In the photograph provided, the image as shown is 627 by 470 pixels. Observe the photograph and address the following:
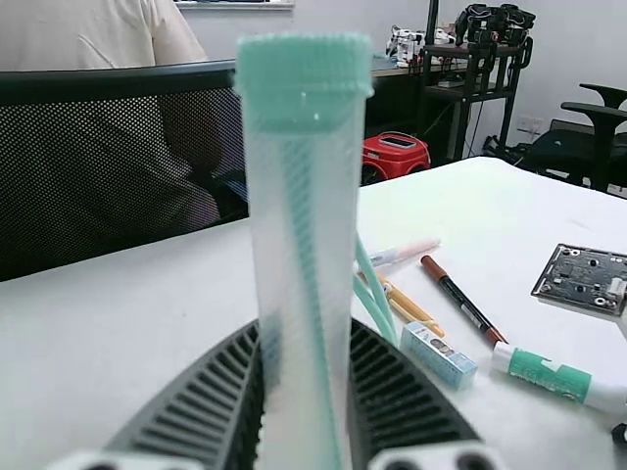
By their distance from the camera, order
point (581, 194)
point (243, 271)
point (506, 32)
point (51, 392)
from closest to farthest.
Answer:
point (51, 392), point (243, 271), point (581, 194), point (506, 32)

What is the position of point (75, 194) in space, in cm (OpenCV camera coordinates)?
(-28.2, -5.2, 52.5)

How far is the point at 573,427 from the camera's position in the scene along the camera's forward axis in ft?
0.924

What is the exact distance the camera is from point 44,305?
16.25 inches

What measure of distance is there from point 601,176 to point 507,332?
1.600m

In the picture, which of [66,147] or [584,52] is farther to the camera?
[584,52]

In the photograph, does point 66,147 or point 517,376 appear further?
point 66,147

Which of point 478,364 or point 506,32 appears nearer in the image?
point 478,364

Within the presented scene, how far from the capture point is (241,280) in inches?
16.47

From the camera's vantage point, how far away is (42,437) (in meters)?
0.284

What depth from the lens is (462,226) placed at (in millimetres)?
534

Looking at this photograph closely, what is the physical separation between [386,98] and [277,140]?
256.1cm

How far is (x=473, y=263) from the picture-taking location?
0.461 metres

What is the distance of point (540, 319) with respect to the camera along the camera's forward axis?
380 millimetres

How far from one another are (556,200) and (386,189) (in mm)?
227

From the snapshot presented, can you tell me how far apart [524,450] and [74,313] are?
0.370 metres

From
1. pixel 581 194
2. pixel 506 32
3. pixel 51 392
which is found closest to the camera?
pixel 51 392

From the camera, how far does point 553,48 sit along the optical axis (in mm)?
2559

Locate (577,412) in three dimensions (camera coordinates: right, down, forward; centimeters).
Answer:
(17.4, 11.5, 29.4)

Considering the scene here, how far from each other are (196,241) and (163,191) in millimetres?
111

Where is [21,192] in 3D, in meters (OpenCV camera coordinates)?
(-0.327, -0.051, 0.494)

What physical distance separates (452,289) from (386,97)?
7.443 feet

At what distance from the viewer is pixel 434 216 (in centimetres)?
56.2
